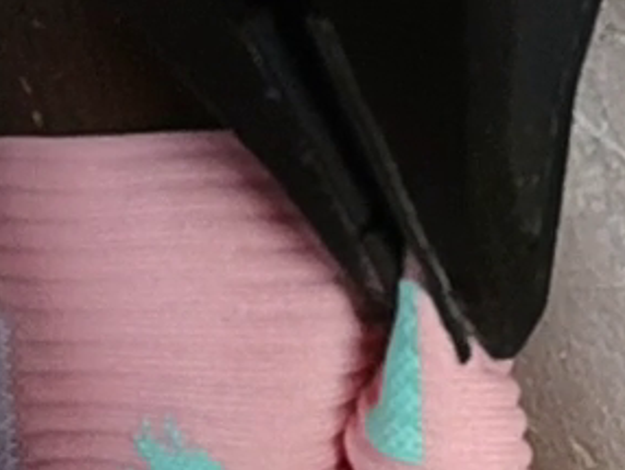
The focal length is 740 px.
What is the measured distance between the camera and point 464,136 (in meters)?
0.065

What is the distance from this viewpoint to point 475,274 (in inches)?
3.20

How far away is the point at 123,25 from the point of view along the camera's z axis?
0.118 meters

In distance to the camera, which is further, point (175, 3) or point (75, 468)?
point (75, 468)

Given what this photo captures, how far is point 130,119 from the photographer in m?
0.117

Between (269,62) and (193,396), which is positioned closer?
(269,62)

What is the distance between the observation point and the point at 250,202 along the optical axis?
10.7 centimetres

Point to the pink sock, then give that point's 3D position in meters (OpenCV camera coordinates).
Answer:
(60, 309), at (-0.039, 0.012, 0.109)

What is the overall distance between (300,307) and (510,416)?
0.107ft

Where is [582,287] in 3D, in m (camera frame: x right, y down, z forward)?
(0.043, 0.009, 0.112)

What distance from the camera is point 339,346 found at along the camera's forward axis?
0.102m

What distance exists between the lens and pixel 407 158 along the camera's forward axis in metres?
0.070

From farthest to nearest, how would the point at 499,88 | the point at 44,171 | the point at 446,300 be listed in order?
the point at 44,171
the point at 446,300
the point at 499,88

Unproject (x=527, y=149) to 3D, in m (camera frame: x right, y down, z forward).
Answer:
(0.027, -0.011, 0.090)

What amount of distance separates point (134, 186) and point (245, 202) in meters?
0.018

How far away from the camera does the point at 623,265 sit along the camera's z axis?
0.365ft

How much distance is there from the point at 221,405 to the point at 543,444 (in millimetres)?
51
